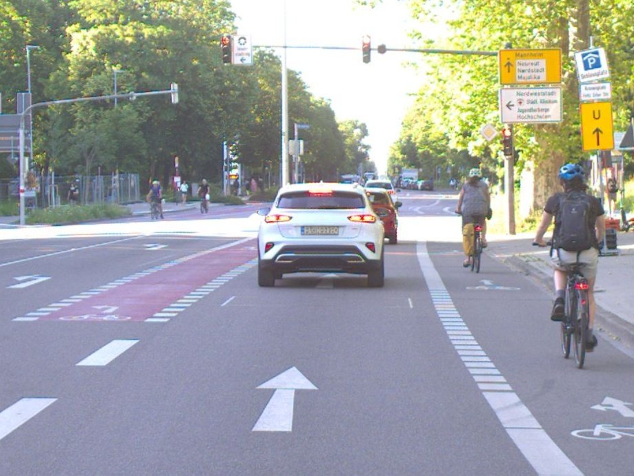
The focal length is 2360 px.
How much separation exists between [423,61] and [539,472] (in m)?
61.0

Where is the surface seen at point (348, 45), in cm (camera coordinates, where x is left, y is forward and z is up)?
(-95, 7011, 564)

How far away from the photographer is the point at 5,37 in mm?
66949

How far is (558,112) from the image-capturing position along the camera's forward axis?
6934 cm

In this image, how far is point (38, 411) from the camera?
16.1 m

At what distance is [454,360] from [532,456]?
7.14 m

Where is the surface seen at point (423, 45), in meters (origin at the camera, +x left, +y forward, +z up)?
(-3.14, 69.79, 5.62)

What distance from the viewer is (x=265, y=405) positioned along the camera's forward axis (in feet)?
55.1

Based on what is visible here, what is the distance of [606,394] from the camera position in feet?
59.5

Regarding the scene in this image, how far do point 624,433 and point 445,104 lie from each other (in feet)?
191

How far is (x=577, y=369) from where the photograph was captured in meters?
20.0

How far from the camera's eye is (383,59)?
69.7 meters

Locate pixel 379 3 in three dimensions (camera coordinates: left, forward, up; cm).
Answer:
(-190, 7196, 710)

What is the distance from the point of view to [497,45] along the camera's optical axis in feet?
235

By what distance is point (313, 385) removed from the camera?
18218mm
